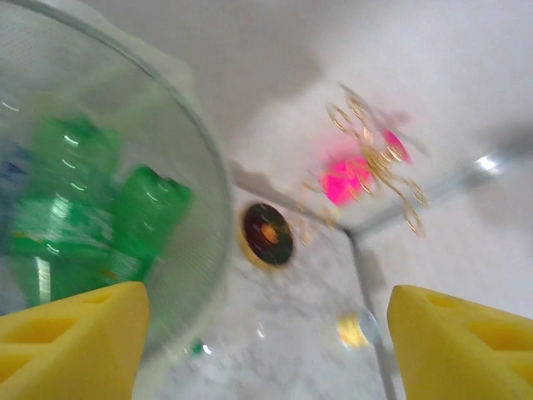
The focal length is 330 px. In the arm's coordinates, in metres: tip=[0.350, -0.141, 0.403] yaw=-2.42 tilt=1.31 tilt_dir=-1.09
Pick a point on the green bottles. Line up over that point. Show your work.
Green bottles: at (92, 209)
Spot straight below the gripper: below the picture
Offset right in the picture ≈ -0.035 m
Offset up in the picture ≈ 0.101 m
Picture right, in the arm's axes = (cos(yaw), sin(yaw)) = (cos(-2.42), sin(-2.42)) = (-0.751, -0.661)
Picture up, in the arm's axes = (-sin(yaw), cos(yaw)) = (0.661, -0.751)
Move = offset right · picture right + offset up · picture up = -0.035 · (-0.751, -0.661) + 0.101 · (0.661, -0.751) = (0.093, -0.053) m
Goal = tip + move = (0.350, -0.141) + (0.093, -0.053) = (0.443, -0.194) m
Length of the move = √(0.093² + (-0.053)²) = 0.107 m
Lined up before the move (within 0.02 m)? 0.107 ≥ 0.02, so no
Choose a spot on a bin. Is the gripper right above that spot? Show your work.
Bin: at (201, 150)
Spot straight below the gripper: below the picture
Offset right in the picture ≈ 0.024 m
Offset up in the picture ≈ 0.186 m
Picture right, in the arm's axes = (cos(yaw), sin(yaw)) = (cos(-2.42), sin(-2.42)) = (-0.751, -0.661)
Picture up, in the arm's axes = (-sin(yaw), cos(yaw)) = (0.661, -0.751)
Move = offset right · picture right + offset up · picture up = 0.024 · (-0.751, -0.661) + 0.186 · (0.661, -0.751) = (0.105, -0.156) m
Goal = tip + move = (0.350, -0.141) + (0.105, -0.156) = (0.455, -0.297) m
Length of the move = √(0.105² + (-0.156)²) = 0.188 m
Lined up (within 0.02 m)? 0.188 ≥ 0.02, so no
